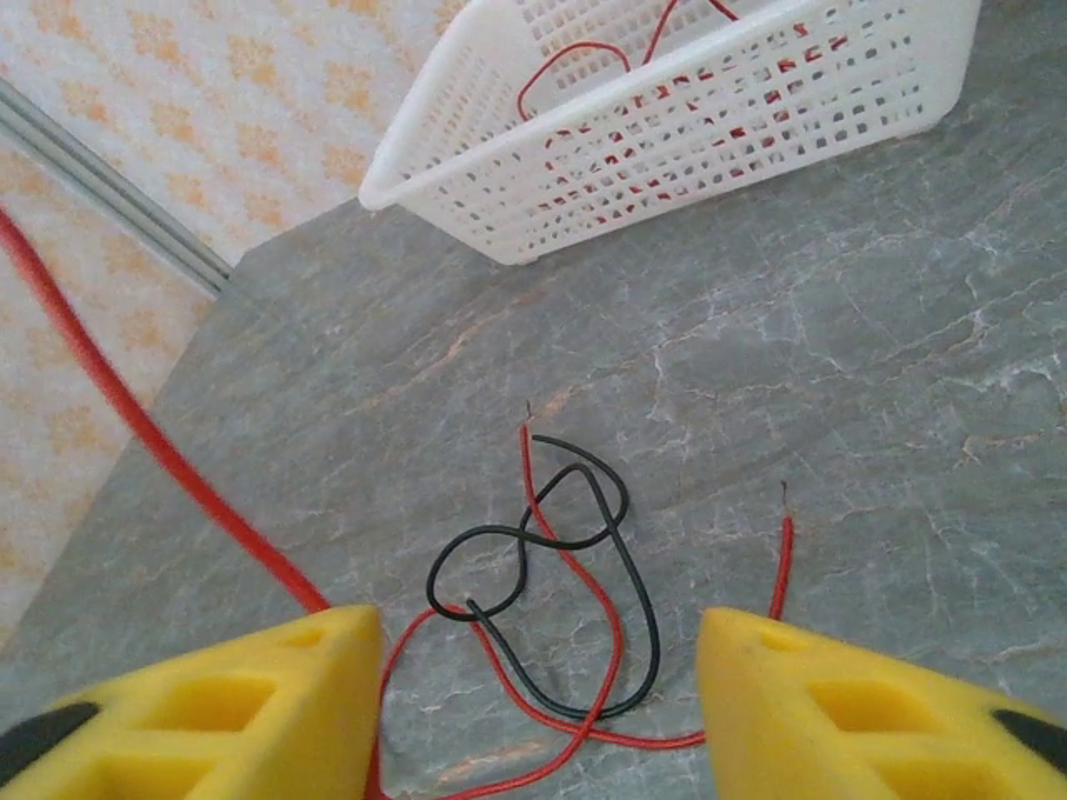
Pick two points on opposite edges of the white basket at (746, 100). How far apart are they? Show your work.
Actual size ≈ 31.3 cm
Opposite edges: (389, 131), (919, 131)
Apparent size = 919 - 389 = 530 px
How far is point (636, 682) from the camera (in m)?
0.245
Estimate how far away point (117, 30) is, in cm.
61.2
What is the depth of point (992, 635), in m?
0.194
